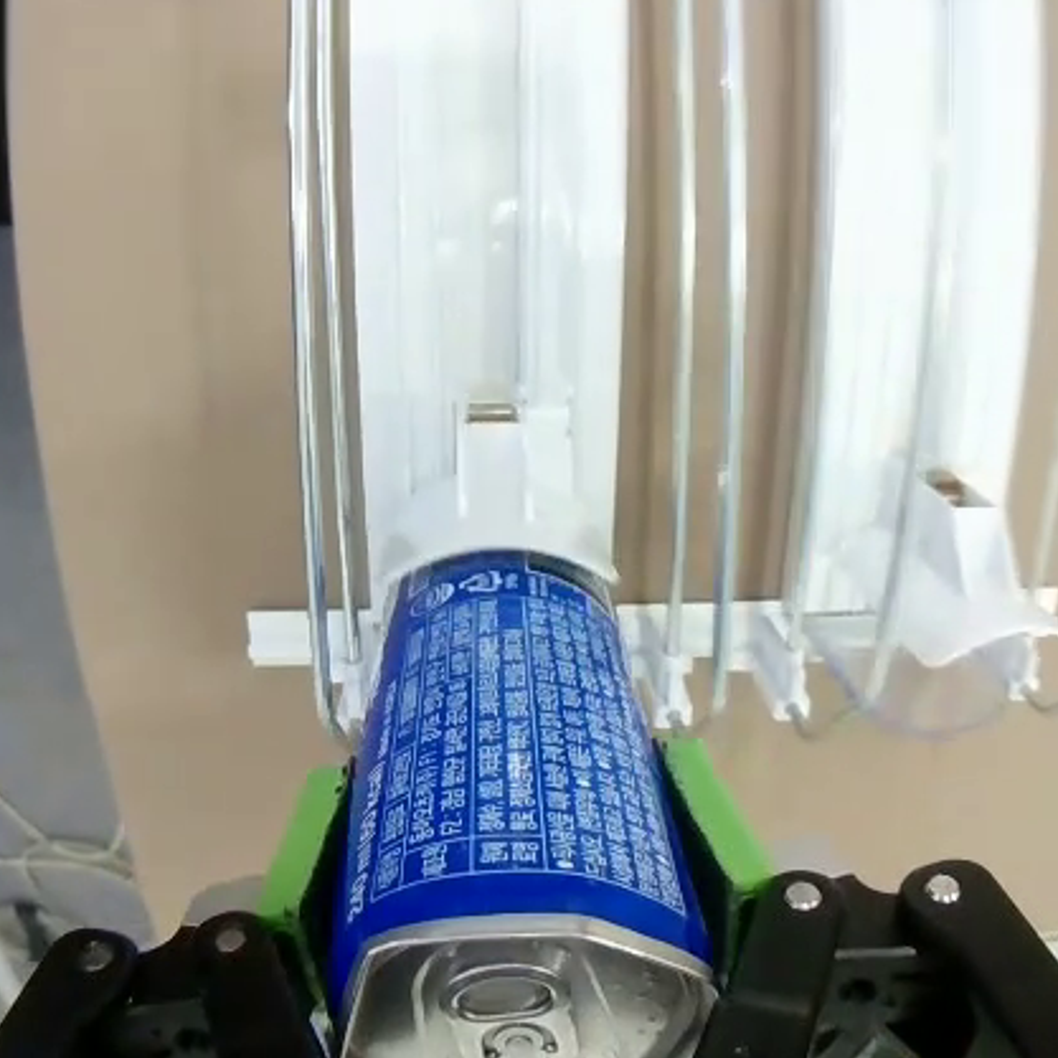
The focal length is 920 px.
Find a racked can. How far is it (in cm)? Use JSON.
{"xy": [523, 952], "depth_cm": 8.7}
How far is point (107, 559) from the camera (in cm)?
25.2
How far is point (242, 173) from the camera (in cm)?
21.4
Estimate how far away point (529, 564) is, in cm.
16.0
